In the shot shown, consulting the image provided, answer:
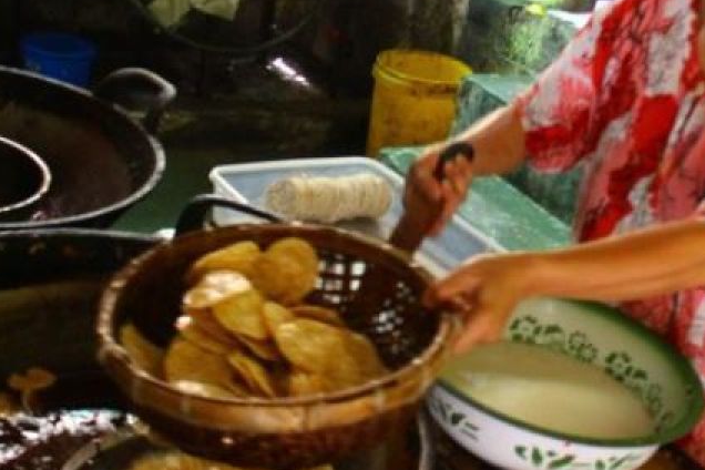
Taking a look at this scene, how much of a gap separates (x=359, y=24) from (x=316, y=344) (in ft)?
17.4

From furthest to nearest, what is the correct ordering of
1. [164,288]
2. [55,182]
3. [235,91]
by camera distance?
[235,91]
[55,182]
[164,288]

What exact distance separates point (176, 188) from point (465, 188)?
3.45 metres

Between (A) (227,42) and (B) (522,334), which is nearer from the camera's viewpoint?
(B) (522,334)

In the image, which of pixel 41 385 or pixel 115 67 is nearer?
pixel 41 385

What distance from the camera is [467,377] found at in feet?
5.44

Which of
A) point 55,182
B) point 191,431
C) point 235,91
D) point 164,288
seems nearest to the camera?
point 191,431

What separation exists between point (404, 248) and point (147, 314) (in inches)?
21.2

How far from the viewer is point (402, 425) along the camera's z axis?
4.27 ft

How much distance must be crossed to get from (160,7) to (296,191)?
2.34 metres

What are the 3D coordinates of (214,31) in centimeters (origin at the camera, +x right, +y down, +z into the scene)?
(-79, -117, 600)

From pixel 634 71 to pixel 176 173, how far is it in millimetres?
3597

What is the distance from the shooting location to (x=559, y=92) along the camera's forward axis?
2.10 metres

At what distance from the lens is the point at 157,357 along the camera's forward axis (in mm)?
1316

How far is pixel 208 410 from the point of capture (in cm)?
113

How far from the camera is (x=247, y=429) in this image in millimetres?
1134

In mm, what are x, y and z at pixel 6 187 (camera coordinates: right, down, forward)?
(-723, -99, 2192)

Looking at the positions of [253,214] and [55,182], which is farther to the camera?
[55,182]

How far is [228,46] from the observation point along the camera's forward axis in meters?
5.97

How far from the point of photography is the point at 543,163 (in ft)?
7.11

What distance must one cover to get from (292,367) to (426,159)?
681mm

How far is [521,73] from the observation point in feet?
16.6

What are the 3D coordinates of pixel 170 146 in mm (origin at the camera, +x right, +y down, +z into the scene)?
(-964, -466, 5554)
